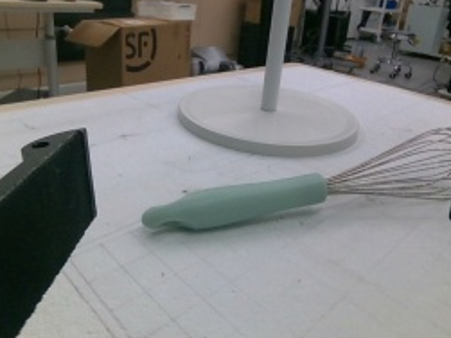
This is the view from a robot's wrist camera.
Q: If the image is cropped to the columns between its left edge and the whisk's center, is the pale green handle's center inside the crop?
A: Yes.
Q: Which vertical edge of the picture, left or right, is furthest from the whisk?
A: Left.
